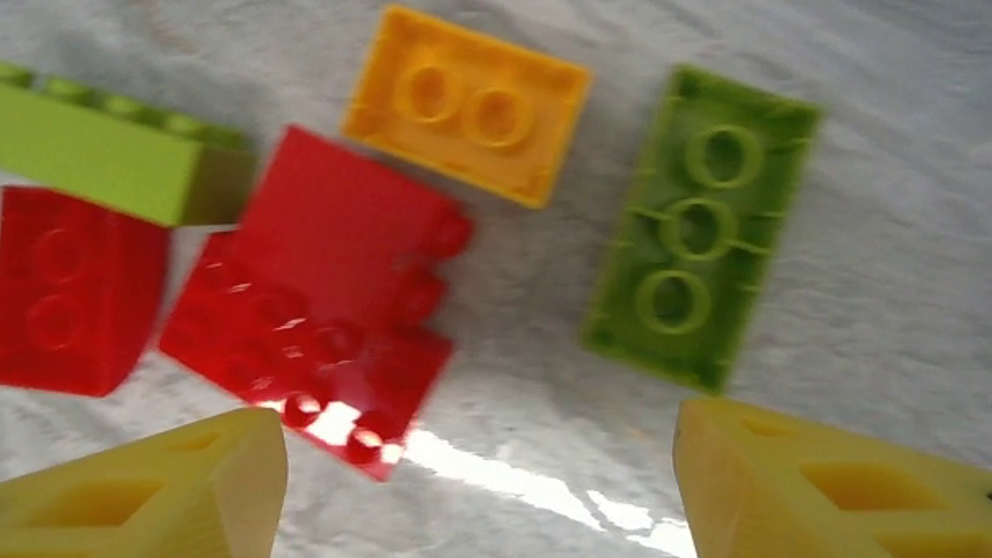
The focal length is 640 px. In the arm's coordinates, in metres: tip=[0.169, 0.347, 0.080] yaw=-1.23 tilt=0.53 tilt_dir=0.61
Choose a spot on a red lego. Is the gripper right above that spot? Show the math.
Red lego: at (80, 271)
Where the gripper would land: (519, 352)
Gap right in the image ≈ -0.101 m
Gap up in the image ≈ 0.023 m
Image right, in the arm's axes = (cos(yaw), sin(yaw)) = (cos(-1.23), sin(-1.23)) = (0.334, -0.942)
Image up, in the arm's axes = (-sin(yaw), cos(yaw)) = (0.942, 0.334)
Move = gap right * image right + gap up * image up = -0.101 * (0.334, -0.942) + 0.023 * (0.942, 0.334) = (-0.012, 0.103) m
Target = tip + move = (0.169, 0.347) + (-0.012, 0.103) = (0.157, 0.450) m
Length of the move = sqrt((-0.012)^2 + 0.103^2) = 0.104 m
Lined up (within 0.02 m)? 0.104 >= 0.02, so no
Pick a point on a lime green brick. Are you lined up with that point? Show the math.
Lime green brick: at (725, 150)
Where the gripper would land: (519, 352)
Gap right in the image ≈ 0.047 m
Gap up in the image ≈ 0.046 m
Image right, in the arm's axes = (cos(yaw), sin(yaw)) = (cos(-1.23), sin(-1.23)) = (0.334, -0.942)
Image up, in the arm's axes = (-sin(yaw), cos(yaw)) = (0.942, 0.334)
Move = gap right * image right + gap up * image up = 0.047 * (0.334, -0.942) + 0.046 * (0.942, 0.334) = (0.059, -0.029) m
Target = tip + move = (0.169, 0.347) + (0.059, -0.029) = (0.228, 0.318) m
Length of the move = sqrt(0.059^2 + (-0.029)^2) = 0.066 m
Lined up (within 0.02 m)? 0.066 >= 0.02, so no
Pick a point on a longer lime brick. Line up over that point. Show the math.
Longer lime brick: at (163, 167)
Where the gripper would land: (519, 352)
Gap right in the image ≈ -0.072 m
Gap up in the image ≈ 0.046 m
Image right, in the arm's axes = (cos(yaw), sin(yaw)) = (cos(-1.23), sin(-1.23)) = (0.334, -0.942)
Image up, in the arm's axes = (-sin(yaw), cos(yaw)) = (0.942, 0.334)
Move = gap right * image right + gap up * image up = -0.072 * (0.334, -0.942) + 0.046 * (0.942, 0.334) = (0.019, 0.083) m
Target = tip + move = (0.169, 0.347) + (0.019, 0.083) = (0.188, 0.430) m
Length of the move = sqrt(0.019^2 + 0.083^2) = 0.085 m
Lined up before the move (within 0.02 m)? 0.085 >= 0.02, so no
